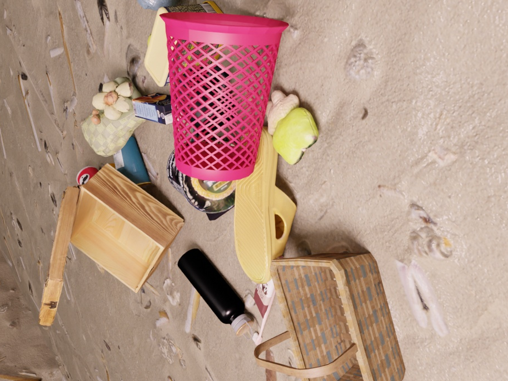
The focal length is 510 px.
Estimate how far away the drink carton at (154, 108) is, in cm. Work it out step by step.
Edges: (133, 108), (171, 108)
True size parallel to the image plane ≈ 7.8 cm
Size in pixels = 171 - 133 = 38 px
Distance from the camera = focal length * true size / size in pixels = 510 * 7.8 / 38 = 104.7 cm
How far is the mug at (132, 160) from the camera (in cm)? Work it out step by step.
Edges: (131, 136), (148, 183)
True size parallel to the image plane ≈ 12.3 cm
Size in pixels = sqrt((148 - 131)^2 + (183 - 136)^2) = 50 px
Distance from the camera = focal length * true size / size in pixels = 510 * 12.3 / 50 = 125.5 cm
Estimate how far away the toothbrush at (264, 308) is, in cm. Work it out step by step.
Edges: (267, 283), (252, 340)
True size parallel to the image plane ≈ 11.6 cm
Size in pixels = sqrt((267 - 252)^2 + (340 - 283)^2) = 59 px
Distance from the camera = focal length * true size / size in pixels = 510 * 11.6 / 59 = 100.3 cm
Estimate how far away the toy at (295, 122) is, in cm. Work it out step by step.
Edges: (292, 93), (292, 165)
True size parallel to the image plane ≈ 11.0 cm
Size in pixels = 165 - 93 = 72 px
Distance from the camera = focal length * true size / size in pixels = 510 * 11.0 / 72 = 77.9 cm
